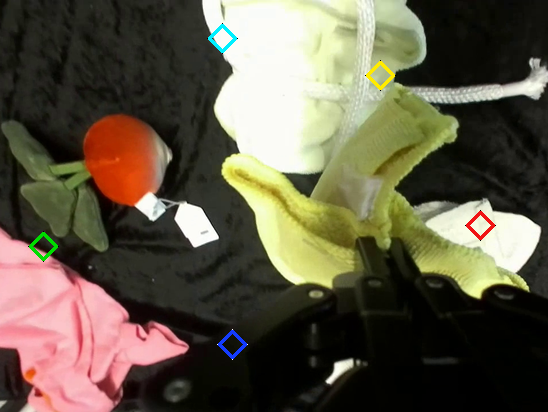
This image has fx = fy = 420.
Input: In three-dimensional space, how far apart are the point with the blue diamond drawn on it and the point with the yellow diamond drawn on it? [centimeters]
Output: 29.3
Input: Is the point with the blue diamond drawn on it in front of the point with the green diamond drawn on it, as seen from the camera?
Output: yes
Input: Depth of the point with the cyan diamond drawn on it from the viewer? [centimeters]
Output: 34.0
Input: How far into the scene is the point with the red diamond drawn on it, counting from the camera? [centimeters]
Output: 40.4
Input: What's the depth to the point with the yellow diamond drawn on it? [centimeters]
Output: 33.8
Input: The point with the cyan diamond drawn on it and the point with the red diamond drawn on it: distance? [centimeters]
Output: 29.7
